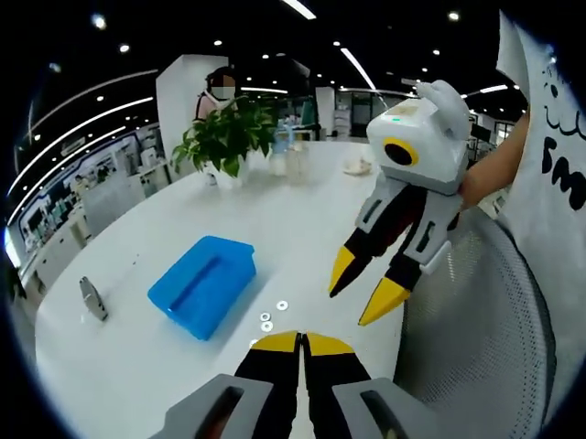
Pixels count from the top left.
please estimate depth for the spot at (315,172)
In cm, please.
Approximately 77.3 centimetres.
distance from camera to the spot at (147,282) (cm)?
Approximately 31.0 centimetres.
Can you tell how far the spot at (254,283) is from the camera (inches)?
Approximately 12.3 inches.
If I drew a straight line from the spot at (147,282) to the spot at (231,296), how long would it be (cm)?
Approximately 23.2 centimetres.
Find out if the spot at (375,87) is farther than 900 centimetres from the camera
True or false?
False.
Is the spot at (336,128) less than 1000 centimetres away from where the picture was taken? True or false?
True.
